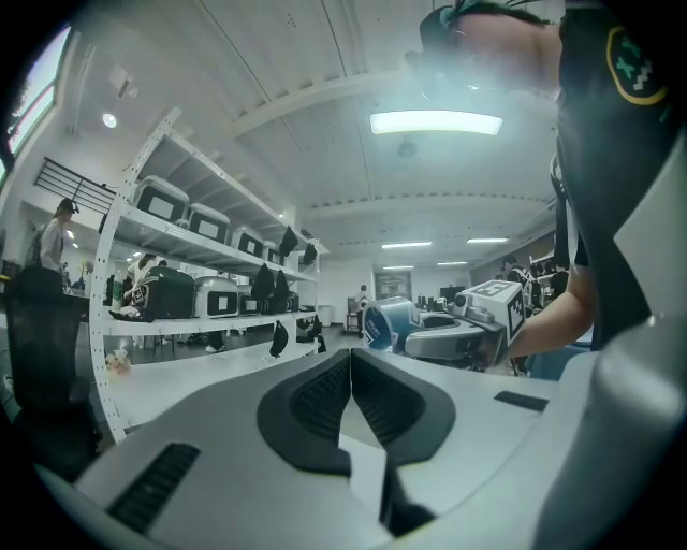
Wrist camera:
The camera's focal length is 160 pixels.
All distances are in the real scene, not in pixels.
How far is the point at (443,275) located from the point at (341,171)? 17.3 feet
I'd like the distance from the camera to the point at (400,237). 14.1 feet
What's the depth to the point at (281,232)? 5.3 feet
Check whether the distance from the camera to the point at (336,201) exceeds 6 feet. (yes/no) yes
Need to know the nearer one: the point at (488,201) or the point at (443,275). the point at (488,201)
